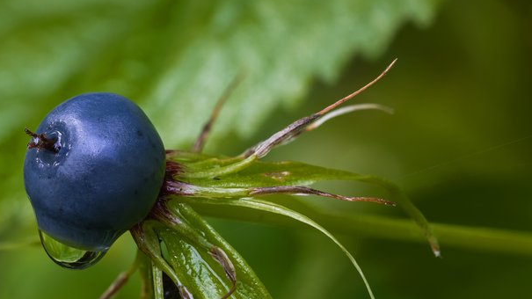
> Let me know the depth of the water droplet on berry. Answer in centimeters. Leave out the unit.
10.2
> How far is pixel <76, 260> from me, looking through this camera? Answer in centimeters. Leave out the unit.
10.2
> Find the depth of the blue-black fruit. Answer in centimeters. Leave out the unit.
9.5
> Tell me how far into the scene pixel <43, 179> sits, measured from the camera. Answer in centimeters. Leave out the unit.
9.6
> Given 22 centimetres, is pixel <121, 158> nearer the camera than that? (Y/N)
Y
